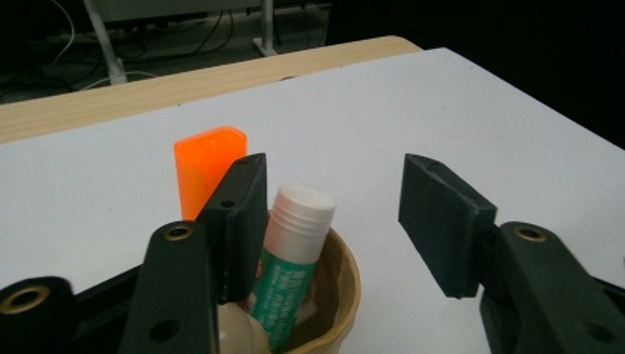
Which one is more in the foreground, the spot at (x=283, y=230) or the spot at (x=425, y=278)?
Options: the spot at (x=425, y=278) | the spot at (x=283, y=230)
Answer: the spot at (x=283, y=230)
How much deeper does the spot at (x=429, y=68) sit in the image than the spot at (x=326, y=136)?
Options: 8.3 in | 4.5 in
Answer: 4.5 in
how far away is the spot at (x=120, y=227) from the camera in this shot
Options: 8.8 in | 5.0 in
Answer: 8.8 in
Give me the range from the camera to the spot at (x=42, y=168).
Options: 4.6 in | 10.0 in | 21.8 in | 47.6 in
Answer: 10.0 in
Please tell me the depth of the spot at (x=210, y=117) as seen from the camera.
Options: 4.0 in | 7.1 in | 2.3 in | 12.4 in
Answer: 12.4 in
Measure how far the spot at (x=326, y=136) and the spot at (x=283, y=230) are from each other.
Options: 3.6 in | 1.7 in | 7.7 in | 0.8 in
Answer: 7.7 in
